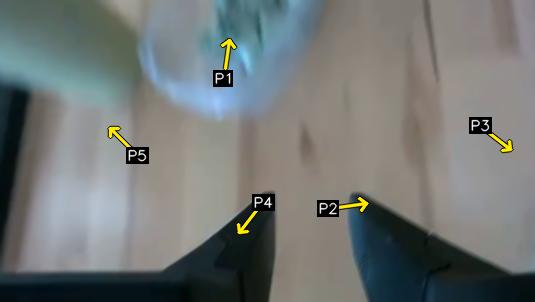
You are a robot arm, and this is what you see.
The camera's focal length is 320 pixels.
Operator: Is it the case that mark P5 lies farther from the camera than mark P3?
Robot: Yes.
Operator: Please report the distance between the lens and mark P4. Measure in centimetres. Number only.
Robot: 7.5
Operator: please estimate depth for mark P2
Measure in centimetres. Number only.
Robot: 9.5
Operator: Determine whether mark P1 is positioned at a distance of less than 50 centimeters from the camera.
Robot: Yes.
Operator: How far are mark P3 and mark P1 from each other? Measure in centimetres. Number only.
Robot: 18.2
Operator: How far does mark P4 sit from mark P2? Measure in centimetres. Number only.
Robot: 4.2
